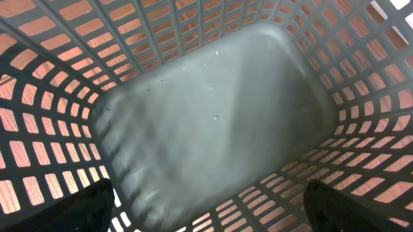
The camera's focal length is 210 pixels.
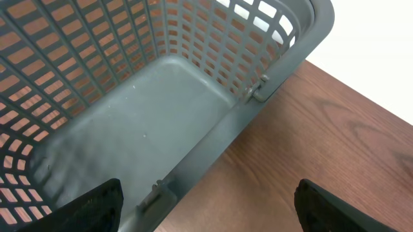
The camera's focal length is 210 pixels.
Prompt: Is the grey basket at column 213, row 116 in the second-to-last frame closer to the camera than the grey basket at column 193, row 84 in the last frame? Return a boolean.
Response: true

